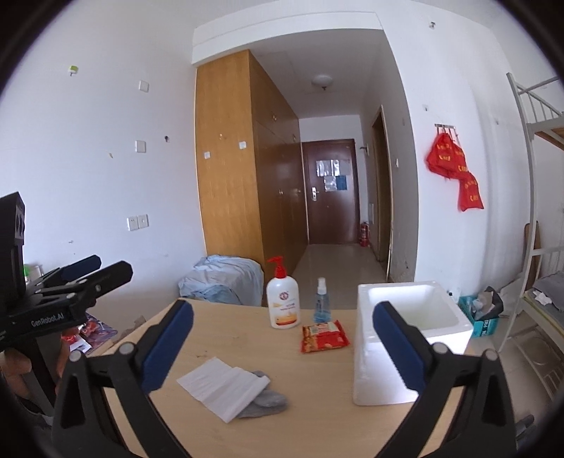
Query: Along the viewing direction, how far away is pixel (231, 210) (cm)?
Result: 182.0 centimeters
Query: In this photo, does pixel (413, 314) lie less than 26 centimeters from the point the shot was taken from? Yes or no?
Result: no
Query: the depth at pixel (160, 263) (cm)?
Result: 139.8 centimeters
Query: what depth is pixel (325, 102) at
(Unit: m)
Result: 2.947 meters
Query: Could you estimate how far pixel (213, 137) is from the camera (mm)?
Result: 1705 millimeters
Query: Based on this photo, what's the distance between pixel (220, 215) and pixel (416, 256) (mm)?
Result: 1672 millimeters
